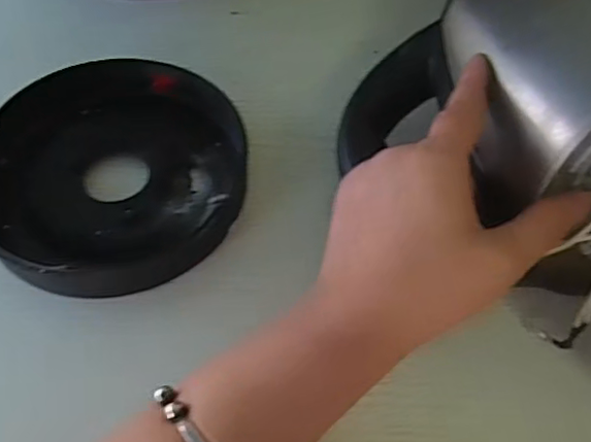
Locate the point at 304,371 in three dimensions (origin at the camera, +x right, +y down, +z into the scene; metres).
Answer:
(0.003, 0.057, 0.240)

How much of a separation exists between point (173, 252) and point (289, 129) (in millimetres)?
110

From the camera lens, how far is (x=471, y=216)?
0.802 ft

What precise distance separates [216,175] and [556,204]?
19.4 cm

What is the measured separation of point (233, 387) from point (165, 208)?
14.7 centimetres

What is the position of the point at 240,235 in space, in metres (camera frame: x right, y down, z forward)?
(-0.031, 0.008, 0.353)

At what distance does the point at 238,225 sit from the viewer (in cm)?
35.5

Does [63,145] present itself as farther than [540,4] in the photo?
Yes

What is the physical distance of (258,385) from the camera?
23.6cm

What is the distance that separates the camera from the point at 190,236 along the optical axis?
1.125 feet

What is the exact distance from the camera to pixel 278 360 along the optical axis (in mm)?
238

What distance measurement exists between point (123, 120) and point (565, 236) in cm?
26.0

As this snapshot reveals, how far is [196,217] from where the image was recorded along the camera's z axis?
1.149 feet

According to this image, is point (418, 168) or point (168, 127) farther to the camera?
point (168, 127)

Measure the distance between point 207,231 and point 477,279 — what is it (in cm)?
15.8

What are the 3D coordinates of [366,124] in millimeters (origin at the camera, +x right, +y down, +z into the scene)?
(40, -55, 354)

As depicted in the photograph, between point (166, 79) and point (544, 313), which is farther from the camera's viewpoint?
point (166, 79)

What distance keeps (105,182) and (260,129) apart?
0.098 meters

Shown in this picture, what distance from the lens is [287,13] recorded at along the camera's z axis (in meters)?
0.463

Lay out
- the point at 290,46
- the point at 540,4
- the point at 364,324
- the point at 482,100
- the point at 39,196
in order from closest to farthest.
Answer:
the point at 364,324 < the point at 482,100 < the point at 540,4 < the point at 39,196 < the point at 290,46

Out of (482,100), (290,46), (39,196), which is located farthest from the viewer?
(290,46)

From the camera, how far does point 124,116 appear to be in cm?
38.6

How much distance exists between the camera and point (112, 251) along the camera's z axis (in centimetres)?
33.1
